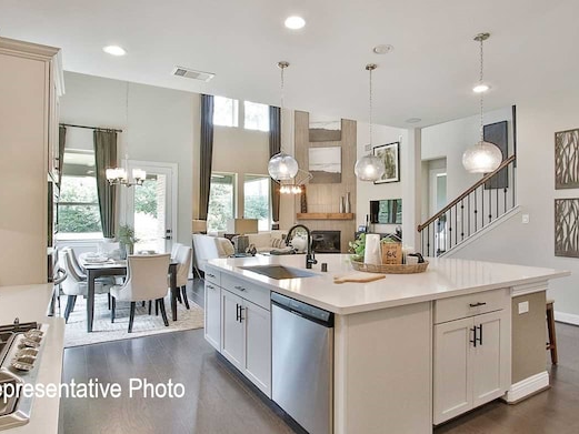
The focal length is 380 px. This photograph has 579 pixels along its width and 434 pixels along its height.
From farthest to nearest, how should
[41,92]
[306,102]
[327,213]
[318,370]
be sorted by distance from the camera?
[327,213], [306,102], [41,92], [318,370]

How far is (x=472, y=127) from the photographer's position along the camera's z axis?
22.1 feet

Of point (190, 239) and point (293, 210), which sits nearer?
point (190, 239)

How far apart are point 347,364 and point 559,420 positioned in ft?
5.34

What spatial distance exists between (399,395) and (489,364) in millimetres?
819

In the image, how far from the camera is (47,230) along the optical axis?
241 centimetres

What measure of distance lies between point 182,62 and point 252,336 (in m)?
2.59

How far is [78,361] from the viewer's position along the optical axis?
337 centimetres

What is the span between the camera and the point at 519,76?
3.82 m

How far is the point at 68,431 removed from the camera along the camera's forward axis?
2.30 metres

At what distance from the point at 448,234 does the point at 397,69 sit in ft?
12.9

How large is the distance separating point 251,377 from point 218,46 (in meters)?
2.69

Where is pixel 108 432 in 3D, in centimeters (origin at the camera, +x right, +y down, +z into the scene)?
(-109, 130, 230)

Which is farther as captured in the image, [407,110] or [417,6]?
[407,110]

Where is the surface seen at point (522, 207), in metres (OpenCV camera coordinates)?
(3.08, -0.13, 4.93)

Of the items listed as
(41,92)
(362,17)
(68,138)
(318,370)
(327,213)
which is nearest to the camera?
(318,370)

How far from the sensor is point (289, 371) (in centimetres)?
224

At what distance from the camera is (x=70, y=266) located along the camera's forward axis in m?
4.48

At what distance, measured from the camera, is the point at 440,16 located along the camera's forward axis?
273 centimetres

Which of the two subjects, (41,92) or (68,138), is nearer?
(41,92)

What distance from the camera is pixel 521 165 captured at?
496cm

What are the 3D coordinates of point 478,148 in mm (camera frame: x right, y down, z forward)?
(1654, -602, 3281)

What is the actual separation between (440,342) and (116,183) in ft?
19.6
